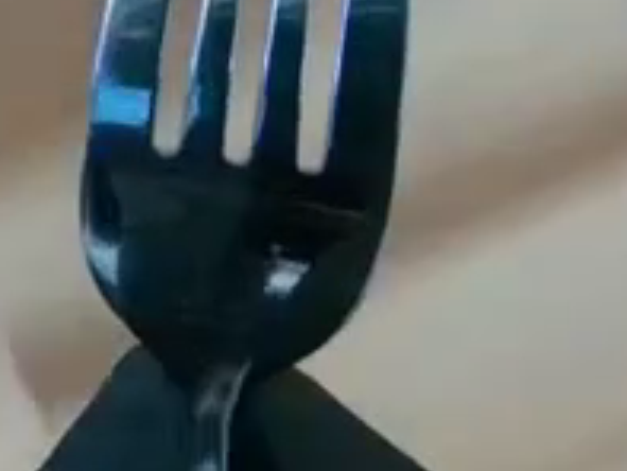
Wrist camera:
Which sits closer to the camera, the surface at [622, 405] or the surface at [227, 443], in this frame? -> The surface at [227, 443]
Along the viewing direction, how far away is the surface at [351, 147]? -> Approx. 9.9 centimetres
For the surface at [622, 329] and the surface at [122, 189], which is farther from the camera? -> The surface at [622, 329]
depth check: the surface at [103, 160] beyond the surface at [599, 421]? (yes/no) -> No
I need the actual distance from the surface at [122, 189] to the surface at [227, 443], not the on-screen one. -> Approx. 2.5 centimetres
